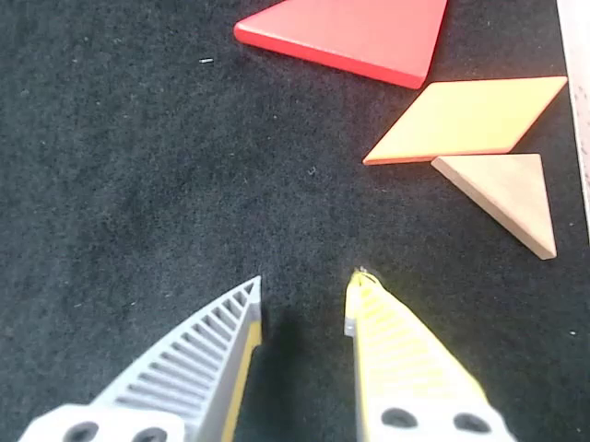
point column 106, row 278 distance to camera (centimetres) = 14
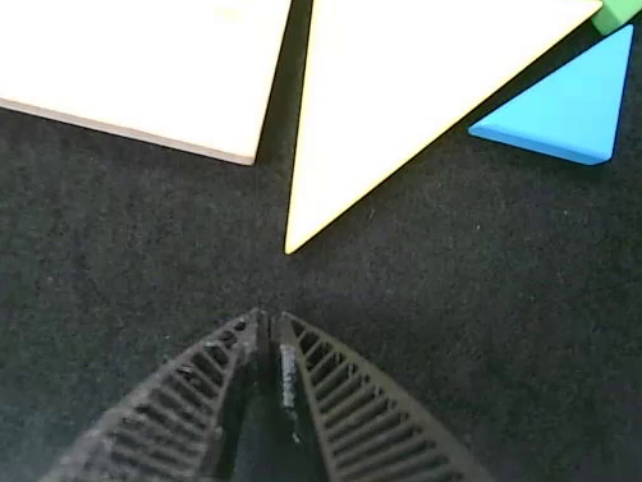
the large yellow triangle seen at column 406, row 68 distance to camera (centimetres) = 14
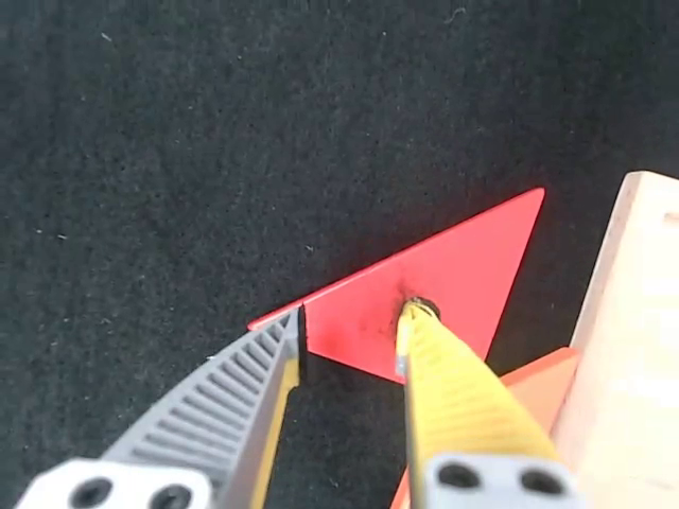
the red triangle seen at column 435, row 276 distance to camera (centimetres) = 15
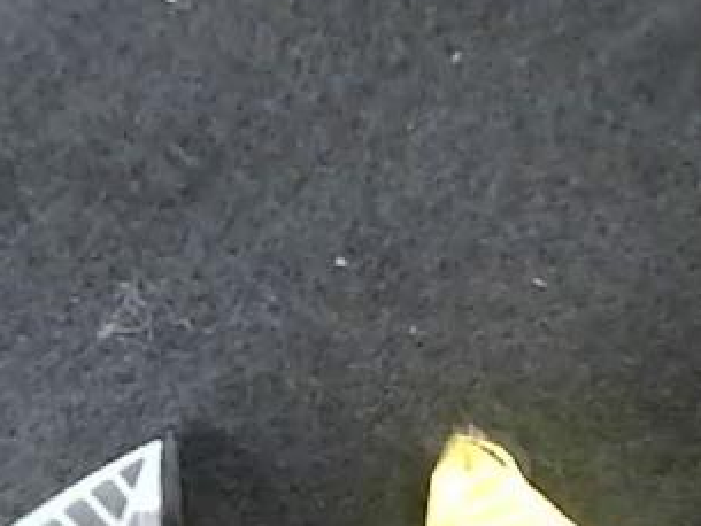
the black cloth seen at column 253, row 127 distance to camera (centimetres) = 15
